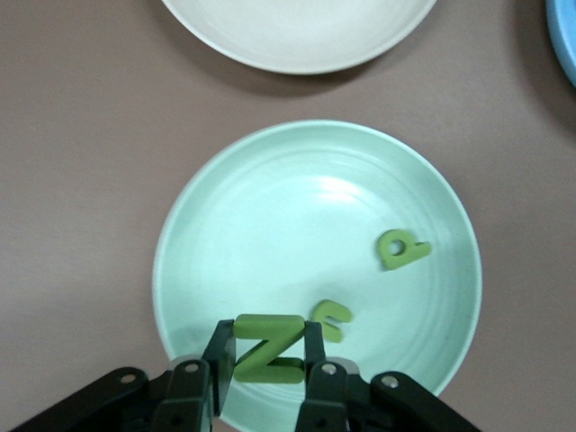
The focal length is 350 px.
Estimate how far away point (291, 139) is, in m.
0.215
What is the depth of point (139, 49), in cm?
22.8
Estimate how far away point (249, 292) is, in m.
0.229
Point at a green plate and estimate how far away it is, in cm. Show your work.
Location: (273, 231)
Edge pixels: (164, 226), (480, 270)
Size in the image = √((480 − 164)² + (270 − 226)²) = 319 px
True size ≈ 19.4 cm
Distance from the camera = focal length × true size / size in the image = 350 × 19.4 / 319 = 21.3 cm
